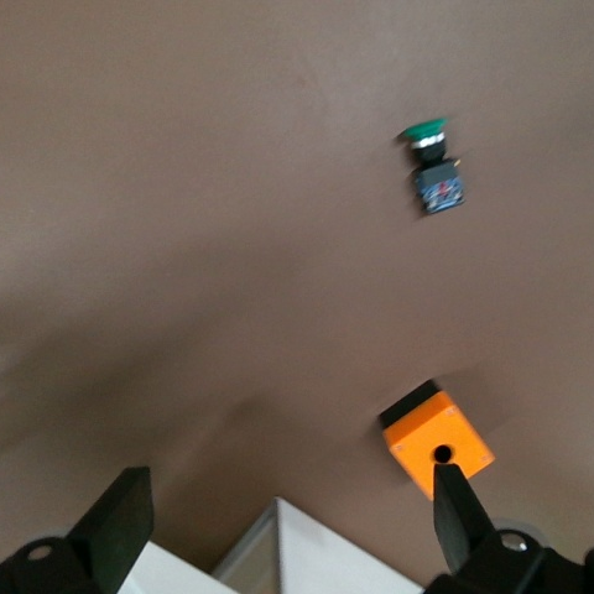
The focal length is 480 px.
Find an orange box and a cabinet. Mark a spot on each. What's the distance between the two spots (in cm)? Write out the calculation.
Orange box: pixel (437, 439), depth ≈ 45.1 cm
Cabinet: pixel (285, 557), depth ≈ 42.8 cm
Gap across the image ≈ 17.3 cm
Depth gap = 45.1 − 42.8 = 2.3 cm
Distance = √(gap across the image² + depth gap²) = √(17.3² + 2.3²) = 17.5 cm
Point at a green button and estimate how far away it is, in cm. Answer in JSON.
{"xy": [434, 168], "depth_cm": 42.4}
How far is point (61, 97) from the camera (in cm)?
40.5
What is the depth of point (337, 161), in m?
0.440
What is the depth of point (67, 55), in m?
0.397
